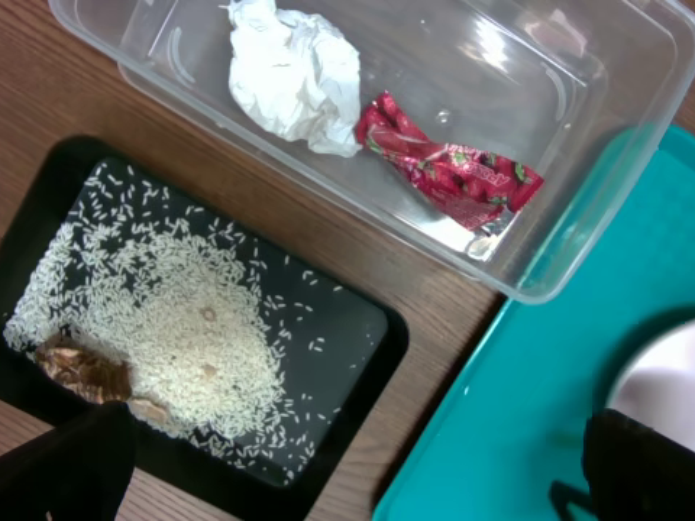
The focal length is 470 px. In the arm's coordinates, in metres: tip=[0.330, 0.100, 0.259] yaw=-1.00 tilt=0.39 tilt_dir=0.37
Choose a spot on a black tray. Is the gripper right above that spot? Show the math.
Black tray: pixel (342, 377)
Where the gripper would land: (333, 279)
Gap right in the picture: about 0.007 m
Gap up in the picture: about -0.076 m
Picture right, in the arm's axes = (cos(yaw), sin(yaw)) = (cos(-1.00), sin(-1.00)) = (0.540, -0.841)
Picture up, in the arm's axes = (-sin(yaw), cos(yaw)) = (0.841, 0.540)
Move = gap right * picture right + gap up * picture up = 0.007 * (0.540, -0.841) + (-0.076) * (0.841, 0.540) = (-0.060, -0.047) m
New position = tip + move = (0.330, 0.100) + (-0.060, -0.047) = (0.270, 0.053) m
Length of the move = sqrt((-0.060)^2 + (-0.047)^2) = 0.076 m
Lined up (within 0.02 m)? 0.076 >= 0.02, so no
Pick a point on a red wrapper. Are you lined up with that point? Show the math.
Red wrapper: pixel (474, 183)
Where the gripper would land: (333, 279)
Gap right in the picture: about 0.090 m
Gap up in the picture: about 0.070 m
Picture right, in the arm's axes = (cos(yaw), sin(yaw)) = (cos(-1.00), sin(-1.00)) = (0.540, -0.841)
Picture up, in the arm's axes = (-sin(yaw), cos(yaw)) = (0.841, 0.540)
Move = gap right * picture right + gap up * picture up = 0.090 * (0.540, -0.841) + 0.070 * (0.841, 0.540) = (0.107, -0.038) m
New position = tip + move = (0.330, 0.100) + (0.107, -0.038) = (0.437, 0.062) m
Length of the move = sqrt(0.107^2 + (-0.038)^2) = 0.114 m
Lined up (within 0.02 m)? 0.114 >= 0.02, so no
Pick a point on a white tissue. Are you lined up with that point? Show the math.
White tissue: pixel (294, 74)
Where the gripper would land: (333, 279)
Gap right in the picture: about -0.027 m
Gap up in the picture: about 0.139 m
Picture right, in the arm's axes = (cos(yaw), sin(yaw)) = (cos(-1.00), sin(-1.00)) = (0.540, -0.841)
Picture up, in the arm's axes = (-sin(yaw), cos(yaw)) = (0.841, 0.540)
Move = gap right * picture right + gap up * picture up = -0.027 * (0.540, -0.841) + 0.139 * (0.841, 0.540) = (0.102, 0.098) m
New position = tip + move = (0.330, 0.100) + (0.102, 0.098) = (0.432, 0.198) m
Length of the move = sqrt(0.102^2 + 0.098^2) = 0.141 m
Lined up (within 0.02 m)? 0.141 >= 0.02, so no
